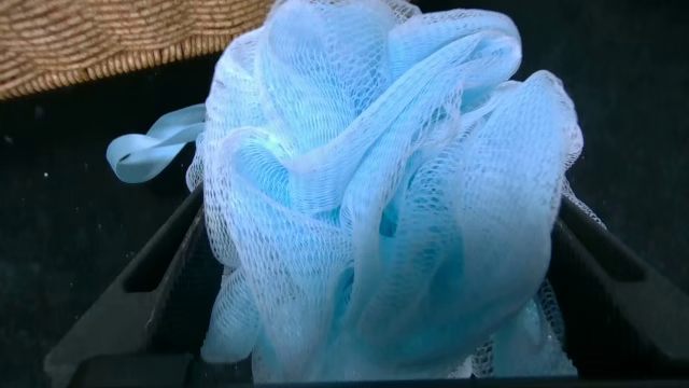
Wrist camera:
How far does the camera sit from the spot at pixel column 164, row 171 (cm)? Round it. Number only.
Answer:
16
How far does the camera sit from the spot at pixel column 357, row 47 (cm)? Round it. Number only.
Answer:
9
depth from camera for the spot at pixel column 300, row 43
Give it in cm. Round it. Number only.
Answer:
9
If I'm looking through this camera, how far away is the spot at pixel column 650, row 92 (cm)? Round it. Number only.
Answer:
20
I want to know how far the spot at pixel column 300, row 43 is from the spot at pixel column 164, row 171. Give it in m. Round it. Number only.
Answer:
0.10
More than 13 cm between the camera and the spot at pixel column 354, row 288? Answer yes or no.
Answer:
no
